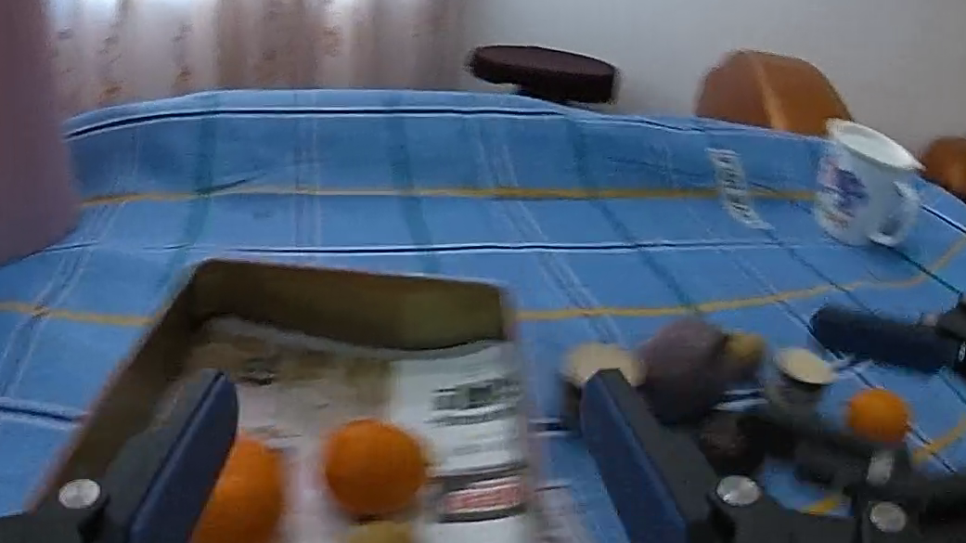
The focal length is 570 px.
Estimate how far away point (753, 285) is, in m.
0.344
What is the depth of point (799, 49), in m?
2.000
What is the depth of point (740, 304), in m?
0.322
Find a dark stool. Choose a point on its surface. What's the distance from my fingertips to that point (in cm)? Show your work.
Where the fingertips would meet: at (406, 378), depth ≈ 13.1 cm
Dark stool: at (549, 74), depth ≈ 203.1 cm
Forward = object depth − fingertip depth = 203.1 − 13.1 = 190.0 cm
Right of the fingertips ≈ 53.6 cm
Down from the fingertips ≈ -61.9 cm
Straight-line distance = √(forward² + right² + down²) = √(190.0² + 53.6² + (-61.9)²) = 206.9 cm
